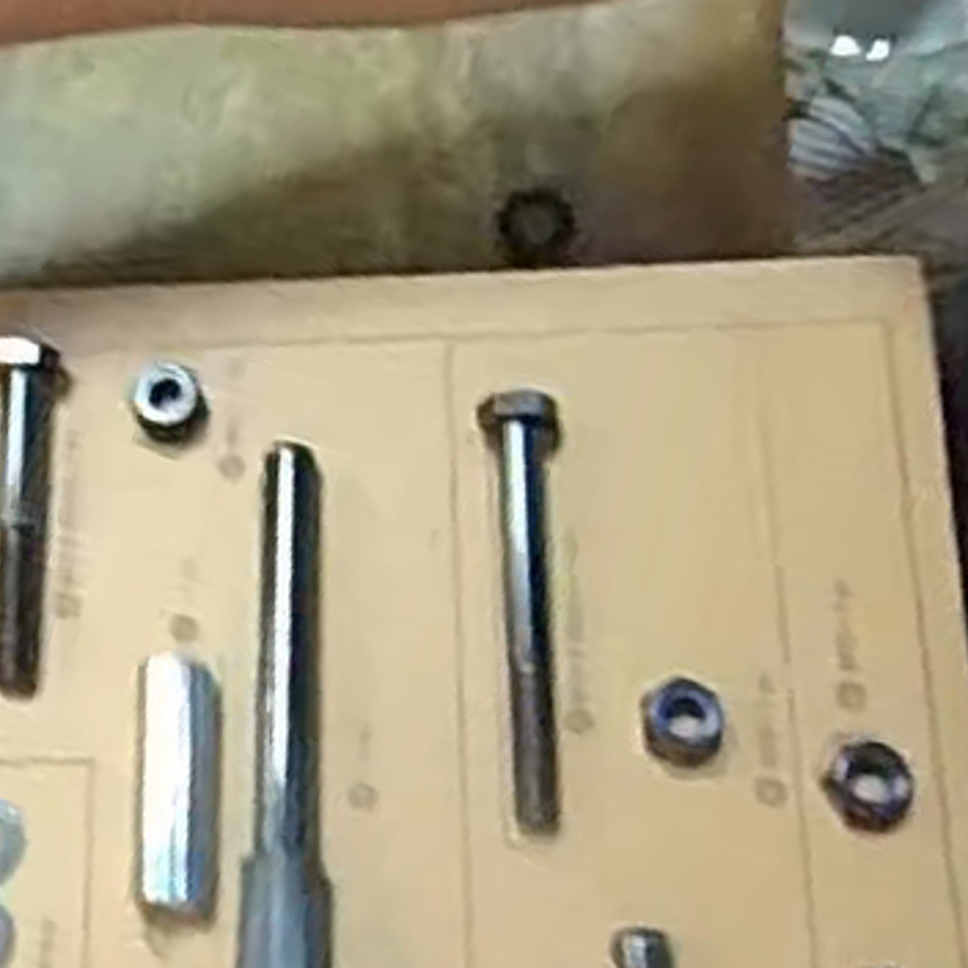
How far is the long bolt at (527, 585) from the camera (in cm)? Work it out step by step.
Edge pixels: (518, 389), (518, 826)
True size ≈ 9.1 cm
Apparent size = 826 - 389 = 437 px
Focal length ≈ 1770 px
Distance = focal length * true size / apparent size = 1770 * 9.1 / 437 = 36.9 cm
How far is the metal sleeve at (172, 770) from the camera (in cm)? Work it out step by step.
Edge pixels: (181, 654), (176, 918)
True size ≈ 5.5 cm
Apparent size = sqrt((181 - 176)^2 + (918 - 654)^2) = 264 px
Distance = focal length * true size / apparent size = 1770 * 5.5 / 264 = 36.9 cm
